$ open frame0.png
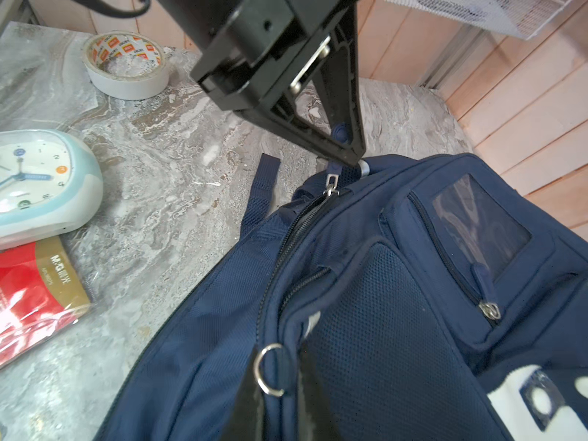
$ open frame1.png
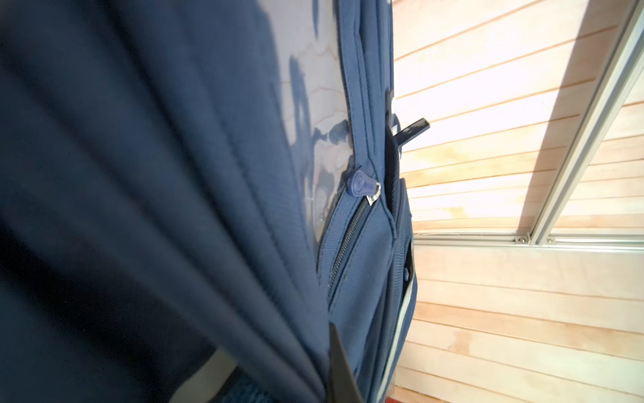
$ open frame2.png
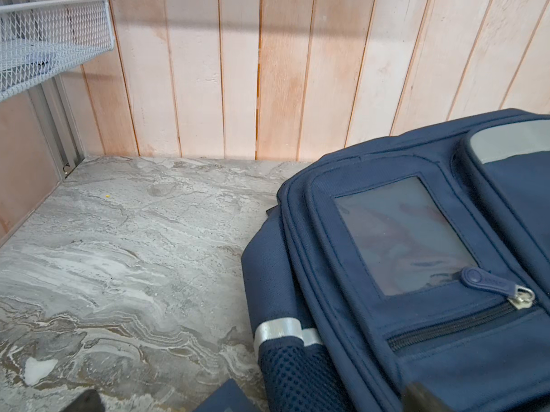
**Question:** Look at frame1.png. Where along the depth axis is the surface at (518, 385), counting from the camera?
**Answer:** Around 58.2 centimetres.

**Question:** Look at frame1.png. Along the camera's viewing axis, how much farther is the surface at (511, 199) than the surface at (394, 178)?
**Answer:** Around 43.8 centimetres.

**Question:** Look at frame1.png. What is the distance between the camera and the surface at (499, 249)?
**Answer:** Around 73.7 centimetres.

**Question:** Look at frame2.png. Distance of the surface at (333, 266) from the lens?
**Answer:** Around 18.1 centimetres.

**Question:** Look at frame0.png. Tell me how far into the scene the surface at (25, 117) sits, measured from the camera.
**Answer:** Around 23.5 centimetres.

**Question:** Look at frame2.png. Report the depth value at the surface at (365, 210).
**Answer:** Around 22.6 centimetres.

